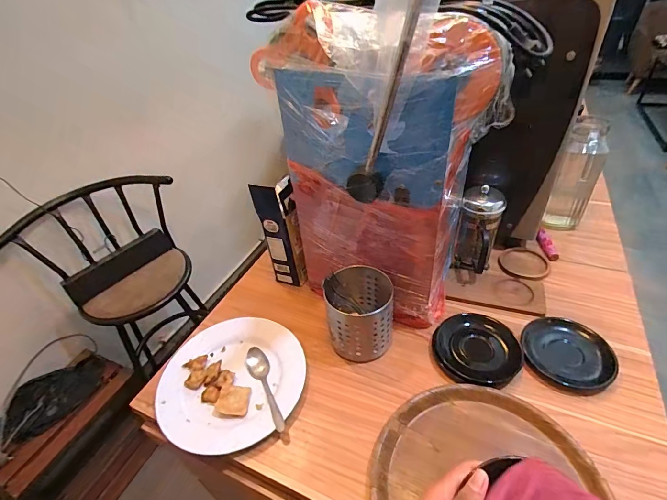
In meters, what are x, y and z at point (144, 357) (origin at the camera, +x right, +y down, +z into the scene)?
(-0.858, 0.489, 1.597)

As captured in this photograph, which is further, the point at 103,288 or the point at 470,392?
the point at 103,288

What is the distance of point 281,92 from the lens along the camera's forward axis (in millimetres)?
524

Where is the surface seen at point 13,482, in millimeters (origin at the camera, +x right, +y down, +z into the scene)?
(-1038, 753, 1142)

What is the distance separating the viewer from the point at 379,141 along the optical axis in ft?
1.56

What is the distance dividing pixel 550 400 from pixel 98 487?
1802 millimetres

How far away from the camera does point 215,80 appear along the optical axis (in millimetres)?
1559

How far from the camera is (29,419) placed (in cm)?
127.6

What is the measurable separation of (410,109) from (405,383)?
17.48 inches

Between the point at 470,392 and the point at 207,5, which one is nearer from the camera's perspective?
the point at 470,392

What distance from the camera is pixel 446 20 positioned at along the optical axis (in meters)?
0.40

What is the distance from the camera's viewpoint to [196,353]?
666 mm

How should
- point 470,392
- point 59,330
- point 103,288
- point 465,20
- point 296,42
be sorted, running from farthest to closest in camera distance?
point 59,330
point 103,288
point 470,392
point 296,42
point 465,20

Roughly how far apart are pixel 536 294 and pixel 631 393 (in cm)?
21.9

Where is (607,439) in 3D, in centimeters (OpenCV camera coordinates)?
(39.5, 27.3, 50.8)

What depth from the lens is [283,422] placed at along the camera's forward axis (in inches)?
21.69

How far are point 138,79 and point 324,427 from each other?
1279 millimetres

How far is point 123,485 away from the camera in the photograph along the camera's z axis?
1499 mm

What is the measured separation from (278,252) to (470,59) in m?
0.50

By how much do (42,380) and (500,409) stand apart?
5.472 ft

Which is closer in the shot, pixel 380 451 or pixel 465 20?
pixel 465 20

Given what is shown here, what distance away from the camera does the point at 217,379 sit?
2.032 ft

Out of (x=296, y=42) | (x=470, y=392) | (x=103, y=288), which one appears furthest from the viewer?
(x=103, y=288)
